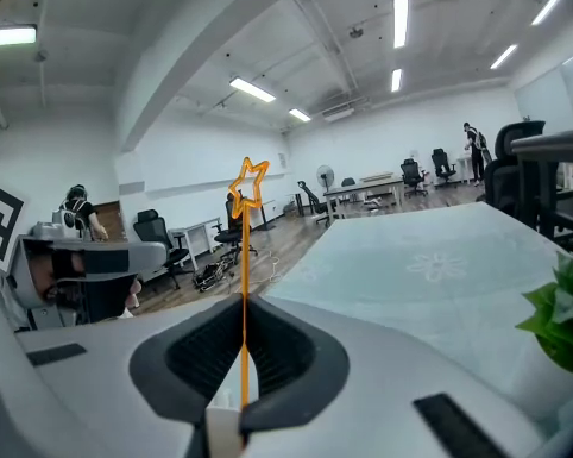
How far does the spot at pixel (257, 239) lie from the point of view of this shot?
roughly 3.87 meters
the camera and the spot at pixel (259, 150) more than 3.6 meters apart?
yes
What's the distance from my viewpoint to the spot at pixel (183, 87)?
roughly 2.26 meters
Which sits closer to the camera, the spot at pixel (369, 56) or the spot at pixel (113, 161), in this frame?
the spot at pixel (113, 161)
